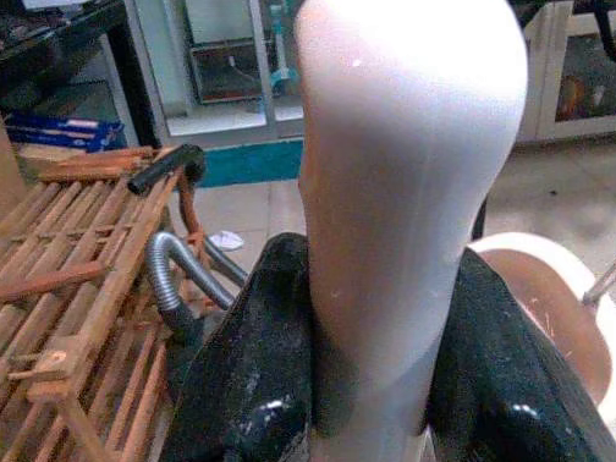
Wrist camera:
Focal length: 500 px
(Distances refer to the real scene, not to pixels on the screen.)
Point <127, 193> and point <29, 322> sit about 310 mm from each other.
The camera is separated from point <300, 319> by 65 mm.
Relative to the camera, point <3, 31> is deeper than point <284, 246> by 818 mm.
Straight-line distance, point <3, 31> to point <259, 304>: 1064 mm.
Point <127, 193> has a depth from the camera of 851 mm.
